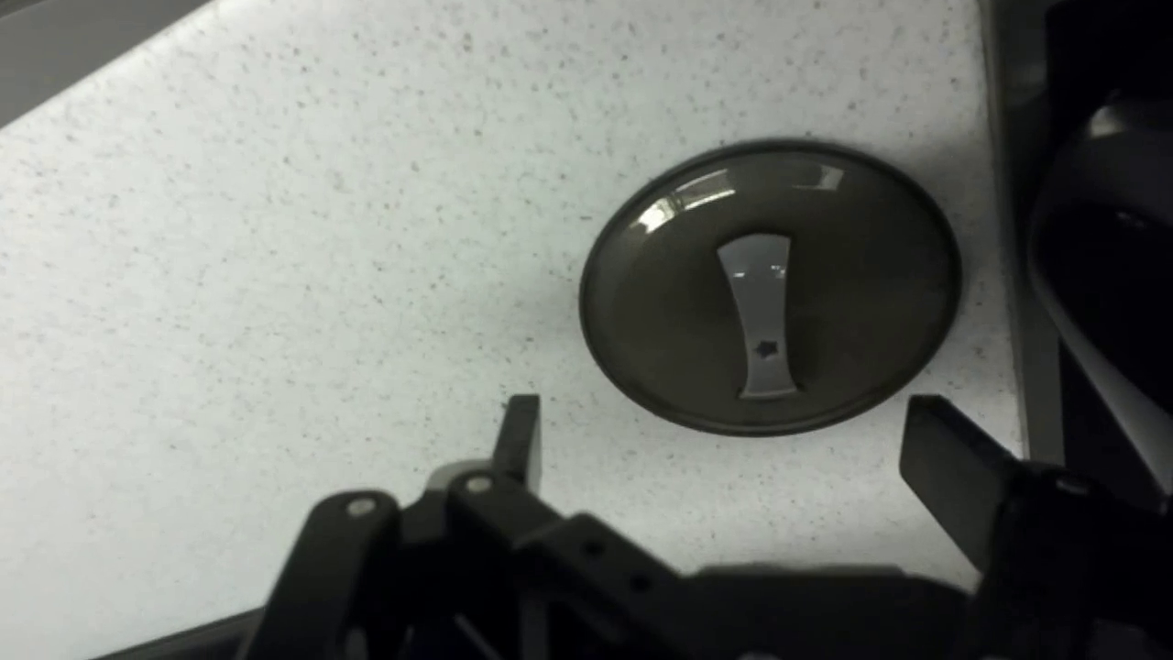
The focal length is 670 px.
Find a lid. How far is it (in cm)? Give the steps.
Pixel: (765, 293)
Edge pixels: (582, 288), (959, 288)
Apparent size = 959 − 582 = 377 px
Actual size ≈ 11.0 cm
Depth = focal length × actual size / apparent size = 670 × 11.0 / 377 = 19.5 cm
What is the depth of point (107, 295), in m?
0.237
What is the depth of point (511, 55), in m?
0.169
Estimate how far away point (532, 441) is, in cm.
13.6
